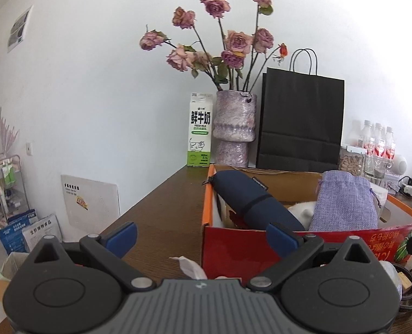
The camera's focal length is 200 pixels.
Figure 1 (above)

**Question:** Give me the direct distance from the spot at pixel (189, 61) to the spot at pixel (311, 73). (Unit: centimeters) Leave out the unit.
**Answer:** 42.8

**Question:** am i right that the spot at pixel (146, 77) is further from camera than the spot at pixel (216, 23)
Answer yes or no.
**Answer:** yes

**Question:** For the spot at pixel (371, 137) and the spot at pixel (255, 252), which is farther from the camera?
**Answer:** spot at pixel (371, 137)

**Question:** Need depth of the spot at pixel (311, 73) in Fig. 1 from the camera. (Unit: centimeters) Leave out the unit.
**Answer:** 58.7

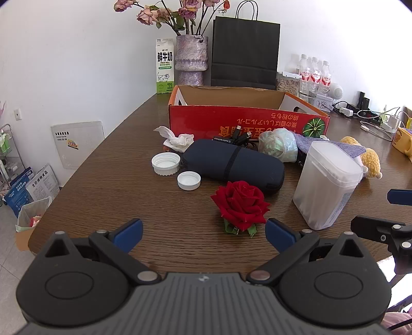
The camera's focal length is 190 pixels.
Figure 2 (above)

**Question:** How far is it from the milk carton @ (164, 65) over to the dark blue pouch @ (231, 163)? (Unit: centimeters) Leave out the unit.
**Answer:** 62.2

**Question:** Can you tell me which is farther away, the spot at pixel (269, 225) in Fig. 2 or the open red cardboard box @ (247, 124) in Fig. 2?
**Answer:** open red cardboard box @ (247, 124) in Fig. 2

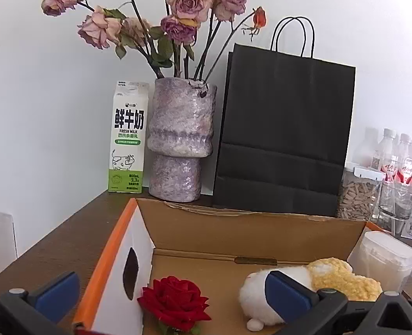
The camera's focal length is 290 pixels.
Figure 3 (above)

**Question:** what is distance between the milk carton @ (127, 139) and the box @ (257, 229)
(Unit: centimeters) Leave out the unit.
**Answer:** 34.3

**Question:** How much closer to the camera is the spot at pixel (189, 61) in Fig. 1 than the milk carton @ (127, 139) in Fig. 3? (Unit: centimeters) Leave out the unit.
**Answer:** 10.1

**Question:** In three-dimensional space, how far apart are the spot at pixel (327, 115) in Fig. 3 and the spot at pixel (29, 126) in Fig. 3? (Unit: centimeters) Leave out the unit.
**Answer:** 72.6

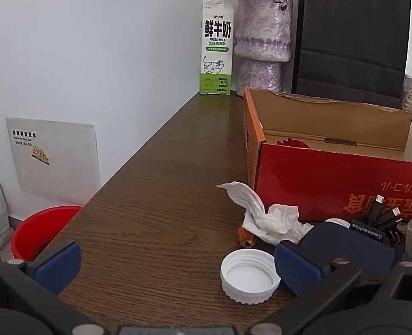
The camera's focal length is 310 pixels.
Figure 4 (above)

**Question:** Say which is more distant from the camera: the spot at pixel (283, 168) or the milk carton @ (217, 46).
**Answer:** milk carton @ (217, 46)

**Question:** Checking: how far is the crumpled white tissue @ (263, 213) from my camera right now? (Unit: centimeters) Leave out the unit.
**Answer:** 23.3

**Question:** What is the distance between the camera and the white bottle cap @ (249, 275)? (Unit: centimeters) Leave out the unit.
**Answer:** 19.0

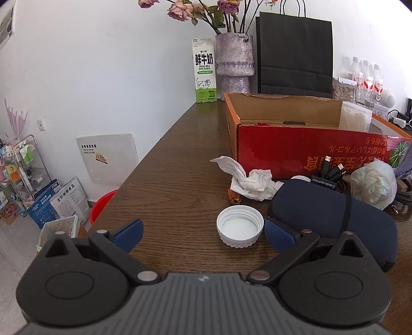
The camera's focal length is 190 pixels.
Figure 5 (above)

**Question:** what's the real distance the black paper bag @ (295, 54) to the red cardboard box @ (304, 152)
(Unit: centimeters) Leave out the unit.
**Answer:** 48.7

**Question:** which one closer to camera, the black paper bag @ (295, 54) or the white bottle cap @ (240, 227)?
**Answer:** white bottle cap

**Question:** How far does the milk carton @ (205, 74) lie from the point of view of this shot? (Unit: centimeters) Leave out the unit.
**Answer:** 59.5

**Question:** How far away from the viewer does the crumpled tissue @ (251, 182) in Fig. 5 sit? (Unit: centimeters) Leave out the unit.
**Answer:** 18.6

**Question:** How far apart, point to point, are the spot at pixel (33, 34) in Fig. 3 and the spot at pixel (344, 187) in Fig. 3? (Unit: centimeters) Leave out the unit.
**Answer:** 85.5

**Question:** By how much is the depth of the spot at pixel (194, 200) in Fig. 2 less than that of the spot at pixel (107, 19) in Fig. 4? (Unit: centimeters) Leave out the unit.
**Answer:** 54.4

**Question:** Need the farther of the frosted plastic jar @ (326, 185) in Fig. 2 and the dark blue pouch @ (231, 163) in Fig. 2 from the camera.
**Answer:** dark blue pouch

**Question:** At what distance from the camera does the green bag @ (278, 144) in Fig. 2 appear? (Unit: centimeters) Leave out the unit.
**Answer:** 27.2

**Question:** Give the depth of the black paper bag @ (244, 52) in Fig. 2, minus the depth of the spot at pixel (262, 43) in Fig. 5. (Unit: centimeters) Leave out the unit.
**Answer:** 12.6

